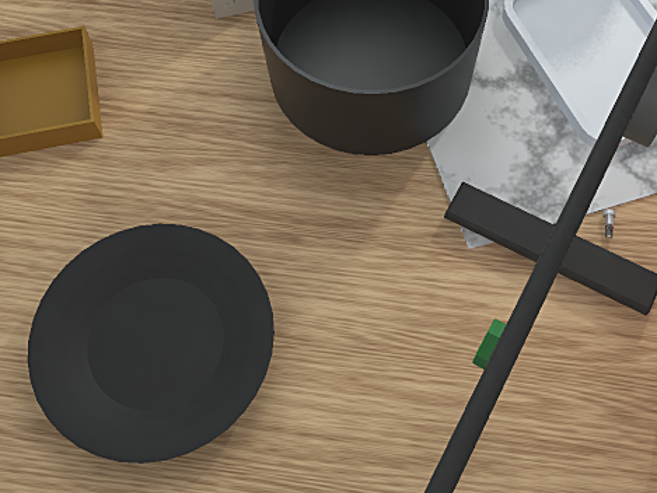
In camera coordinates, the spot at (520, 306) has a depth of 26 cm.
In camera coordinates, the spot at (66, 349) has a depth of 64 cm.
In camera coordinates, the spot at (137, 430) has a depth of 62 cm.
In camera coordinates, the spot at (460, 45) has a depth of 73 cm.
